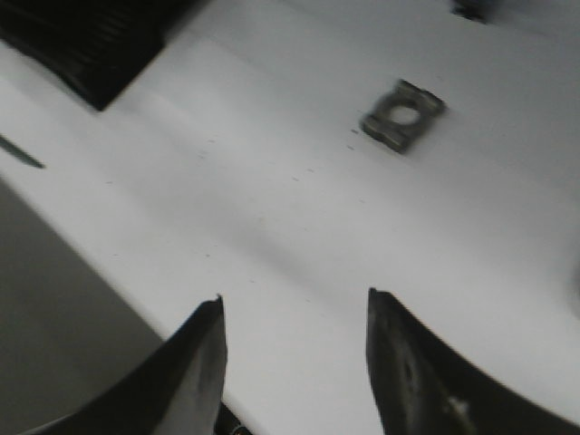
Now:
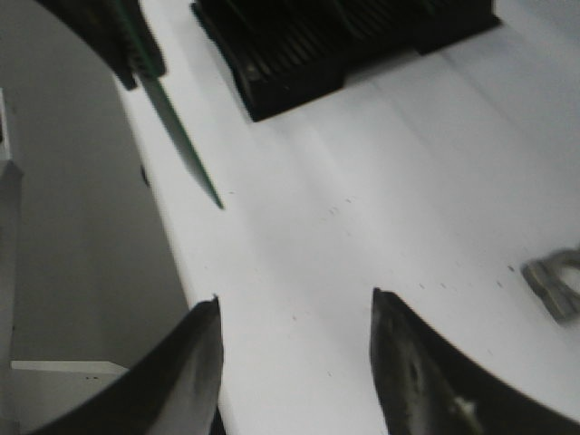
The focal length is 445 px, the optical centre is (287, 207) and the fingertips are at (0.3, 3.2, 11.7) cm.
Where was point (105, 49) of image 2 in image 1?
out of view
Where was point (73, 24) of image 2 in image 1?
out of view
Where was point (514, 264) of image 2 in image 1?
[355, 126]
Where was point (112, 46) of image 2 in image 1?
out of view
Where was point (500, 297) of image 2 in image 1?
[355, 157]
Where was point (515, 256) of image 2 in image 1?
[354, 119]
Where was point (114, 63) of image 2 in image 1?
out of view
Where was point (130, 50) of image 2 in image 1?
out of view
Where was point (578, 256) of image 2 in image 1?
[398, 96]
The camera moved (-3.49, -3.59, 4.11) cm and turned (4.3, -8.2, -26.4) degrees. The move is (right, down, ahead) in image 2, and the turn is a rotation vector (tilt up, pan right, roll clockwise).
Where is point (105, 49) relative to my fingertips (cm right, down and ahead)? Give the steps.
Match in image 1: out of view, so can't triangulate
Depth ≈ 14.4 cm
Right of the camera = (x - centre x) × depth / focal length = (105 - 287) × 14.4 / 445 = -5.9 cm
Down from the camera = (y - centre y) × depth / focal length = (49 - 207) × 14.4 / 445 = -5.1 cm
From the fingertips = (right, down, depth) - fingertips = (-5.9, -5.1, 14.4) - (0.3, 3.2, 11.7) = (-6.2, -8.3, 2.7) cm
If I closed now, would that point be between the fingertips? no
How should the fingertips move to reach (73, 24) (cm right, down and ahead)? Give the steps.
Match in image 1: out of view, so can't triangulate
Depth ≈ 14.3 cm
Right of the camera = (x - centre x) × depth / focal length = (73 - 287) × 14.3 / 445 = -6.9 cm
Down from the camera = (y - centre y) × depth / focal length = (24 - 207) × 14.3 / 445 = -5.9 cm
From the fingertips = (right, down, depth) - fingertips = (-6.9, -5.9, 14.3) - (0.3, 3.2, 11.7) = (-7.2, -9.1, 2.6) cm
If I closed now, would that point be between the fingertips? no
